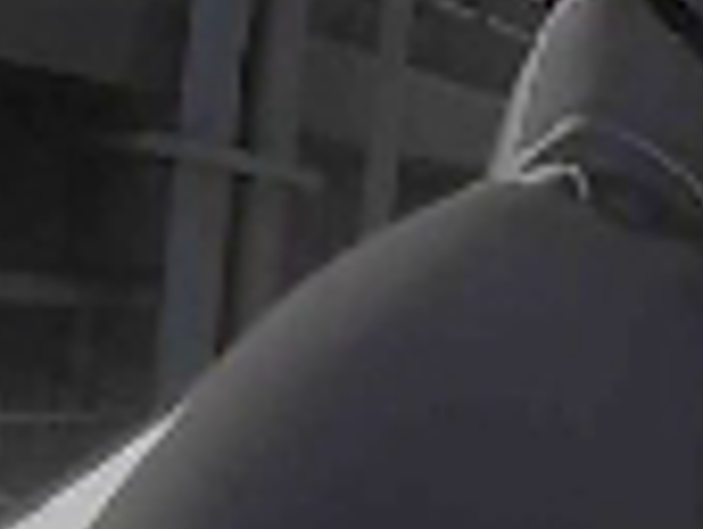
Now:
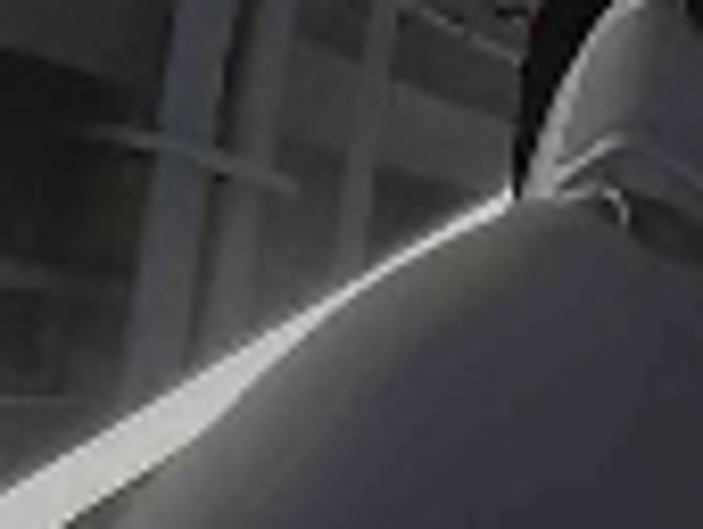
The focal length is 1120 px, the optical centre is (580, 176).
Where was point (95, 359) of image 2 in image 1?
[127, 369]
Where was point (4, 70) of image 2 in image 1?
[21, 86]
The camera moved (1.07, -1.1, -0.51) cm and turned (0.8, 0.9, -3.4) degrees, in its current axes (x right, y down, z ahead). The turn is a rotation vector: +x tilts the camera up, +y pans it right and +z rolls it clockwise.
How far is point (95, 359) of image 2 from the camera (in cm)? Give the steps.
Same point in image 1: (127, 369)
Lens distortion: too large to triangulate
Depth ≈ 225.4 cm
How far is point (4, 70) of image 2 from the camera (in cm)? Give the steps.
Same point in image 1: (21, 86)
Lens distortion: too large to triangulate
Depth ≈ 206.4 cm
